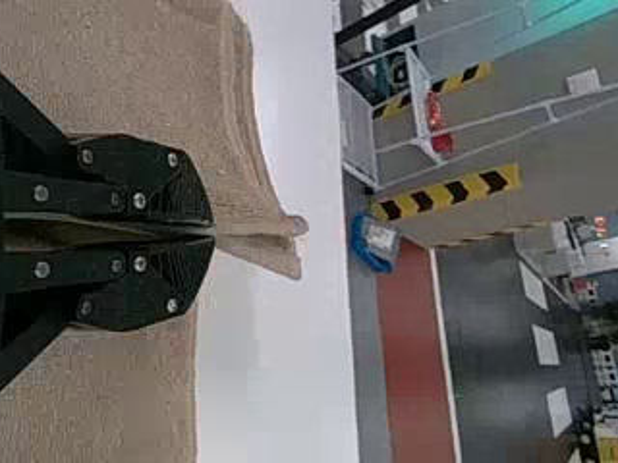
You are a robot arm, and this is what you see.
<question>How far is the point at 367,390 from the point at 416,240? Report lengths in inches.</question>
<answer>44.1 inches.</answer>
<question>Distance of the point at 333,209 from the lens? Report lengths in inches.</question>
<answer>18.5 inches.</answer>
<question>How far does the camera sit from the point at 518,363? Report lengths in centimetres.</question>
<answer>457.1 centimetres.</answer>
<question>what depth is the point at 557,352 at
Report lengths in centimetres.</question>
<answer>733.6 centimetres.</answer>
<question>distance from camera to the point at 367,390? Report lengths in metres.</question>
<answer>1.925 metres.</answer>
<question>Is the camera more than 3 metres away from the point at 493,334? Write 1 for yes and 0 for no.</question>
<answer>1</answer>
